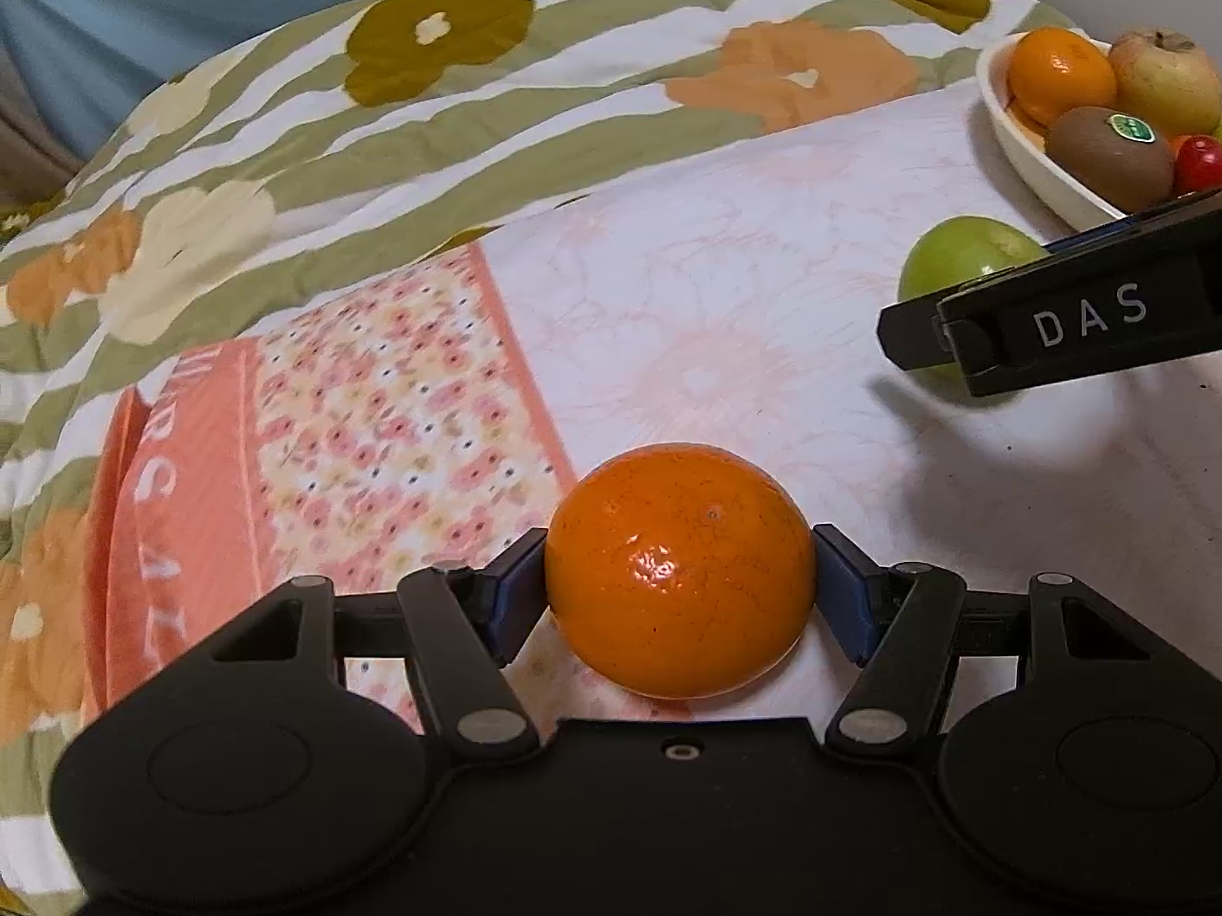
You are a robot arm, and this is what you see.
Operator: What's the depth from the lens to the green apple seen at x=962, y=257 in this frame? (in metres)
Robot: 0.170 metres
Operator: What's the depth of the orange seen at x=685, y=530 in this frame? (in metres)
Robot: 0.123 metres
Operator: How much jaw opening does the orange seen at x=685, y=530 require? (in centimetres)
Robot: 5.6 centimetres
